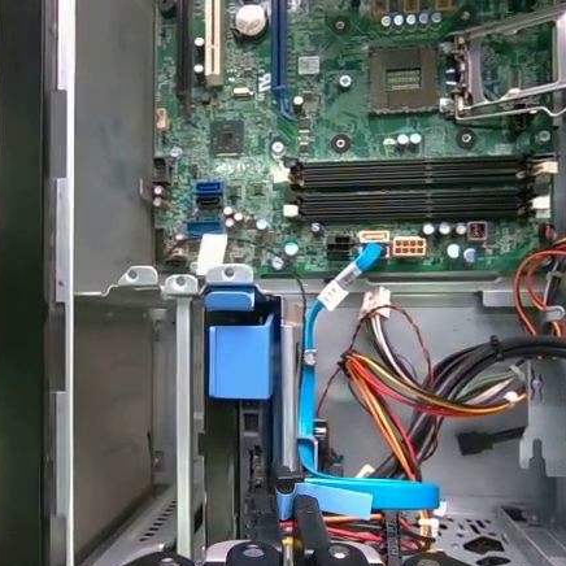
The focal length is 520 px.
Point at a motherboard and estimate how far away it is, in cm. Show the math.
Position in the image: (323, 130)
Opposite edges: (156, 138), (554, 138)
Apparent span = 554 - 156 = 398 px
Actual span: about 24.3 cm
Depth = focal length * actual span / apparent span = 520 * 24.3 / 398 = 31.7 cm
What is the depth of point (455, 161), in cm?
30.1
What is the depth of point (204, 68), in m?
0.323
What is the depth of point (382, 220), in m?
0.310
